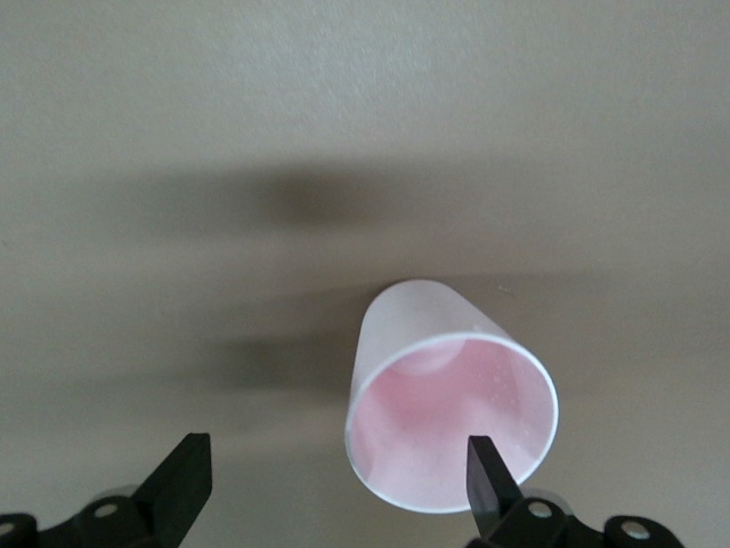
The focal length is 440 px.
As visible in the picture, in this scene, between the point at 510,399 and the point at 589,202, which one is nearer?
the point at 510,399

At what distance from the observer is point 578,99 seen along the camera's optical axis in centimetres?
19.8

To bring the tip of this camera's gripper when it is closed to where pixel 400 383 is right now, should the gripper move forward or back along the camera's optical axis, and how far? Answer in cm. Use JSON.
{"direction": "forward", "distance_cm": 6.4}

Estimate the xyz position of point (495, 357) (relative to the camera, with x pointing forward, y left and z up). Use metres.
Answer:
(0.203, -0.058, -0.036)

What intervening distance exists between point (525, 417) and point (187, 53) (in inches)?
7.92

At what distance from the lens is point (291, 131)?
19.3 cm

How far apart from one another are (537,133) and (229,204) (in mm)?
145

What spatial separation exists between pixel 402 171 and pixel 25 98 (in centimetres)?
16.0

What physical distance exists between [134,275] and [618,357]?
10.17 inches

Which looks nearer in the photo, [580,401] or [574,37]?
[574,37]

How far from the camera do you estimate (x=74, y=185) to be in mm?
193

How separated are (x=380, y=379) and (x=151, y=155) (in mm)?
149

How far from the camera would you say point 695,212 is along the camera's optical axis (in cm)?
22.0

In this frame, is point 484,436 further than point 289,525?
No

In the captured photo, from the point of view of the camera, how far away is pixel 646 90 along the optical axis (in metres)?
0.20

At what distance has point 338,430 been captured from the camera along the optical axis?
0.25 m

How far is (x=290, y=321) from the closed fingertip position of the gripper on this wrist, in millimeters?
77

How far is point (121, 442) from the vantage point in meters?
0.24

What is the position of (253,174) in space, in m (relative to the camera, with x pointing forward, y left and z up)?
(0.197, 0.051, 0.047)

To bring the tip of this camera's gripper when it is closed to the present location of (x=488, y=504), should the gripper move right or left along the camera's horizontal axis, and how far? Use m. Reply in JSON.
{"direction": "right", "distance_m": 0.044}

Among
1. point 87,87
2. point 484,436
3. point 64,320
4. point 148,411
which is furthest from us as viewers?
point 148,411

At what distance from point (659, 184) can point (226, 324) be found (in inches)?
8.84

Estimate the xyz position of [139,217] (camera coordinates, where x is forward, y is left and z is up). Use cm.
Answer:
(20.0, 10.4, 2.8)

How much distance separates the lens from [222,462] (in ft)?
0.82

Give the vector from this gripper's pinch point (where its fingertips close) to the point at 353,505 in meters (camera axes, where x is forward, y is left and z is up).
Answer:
(0.102, -0.001, -0.075)

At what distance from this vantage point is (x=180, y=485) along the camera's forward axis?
127 mm

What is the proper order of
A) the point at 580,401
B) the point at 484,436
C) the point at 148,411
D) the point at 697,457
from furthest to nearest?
the point at 697,457 → the point at 580,401 → the point at 148,411 → the point at 484,436
